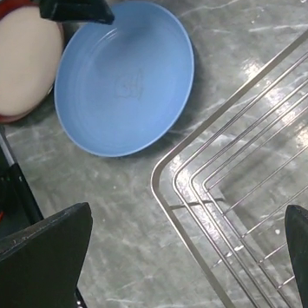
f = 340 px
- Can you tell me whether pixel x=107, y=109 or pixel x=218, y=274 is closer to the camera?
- Pixel x=218, y=274.
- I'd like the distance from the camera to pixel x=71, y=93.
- Approximately 48.2cm.
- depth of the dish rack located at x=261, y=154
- Approximately 36.2cm.
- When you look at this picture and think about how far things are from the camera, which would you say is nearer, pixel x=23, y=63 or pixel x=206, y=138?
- Pixel x=206, y=138.
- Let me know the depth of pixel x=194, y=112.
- Approximately 40.8cm.
